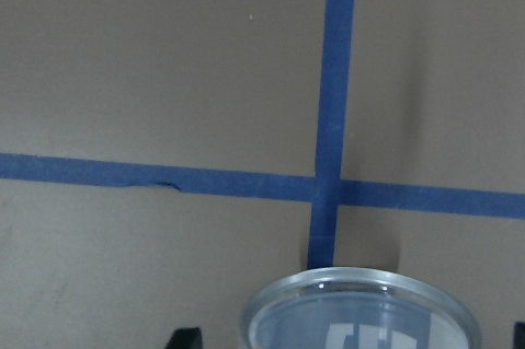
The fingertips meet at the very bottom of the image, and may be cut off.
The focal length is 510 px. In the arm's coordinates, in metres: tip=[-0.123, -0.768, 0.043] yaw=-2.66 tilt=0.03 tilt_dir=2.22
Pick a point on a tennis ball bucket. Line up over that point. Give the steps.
Tennis ball bucket: at (340, 340)
Where the gripper would land: (348, 290)
Error right in the image ≈ -0.004 m
Error up in the image ≈ -0.022 m
Image right, in the arm's axes = (cos(yaw), sin(yaw)) = (cos(-2.66), sin(-2.66)) = (-0.886, -0.463)
Image up, in the arm's axes = (-sin(yaw), cos(yaw)) = (0.463, -0.886)
Move = error right × image right + error up × image up = -0.004 × (-0.886, -0.463) + (-0.022) × (0.463, -0.886) = (-0.007, 0.021) m
New position = tip + move = (-0.123, -0.768) + (-0.007, 0.021) = (-0.130, -0.747) m
Length of the move = √((-0.007)² + 0.021²) = 0.022 m
Lined up before moving (within 0.02 m)? 0.022 ≥ 0.02, so no
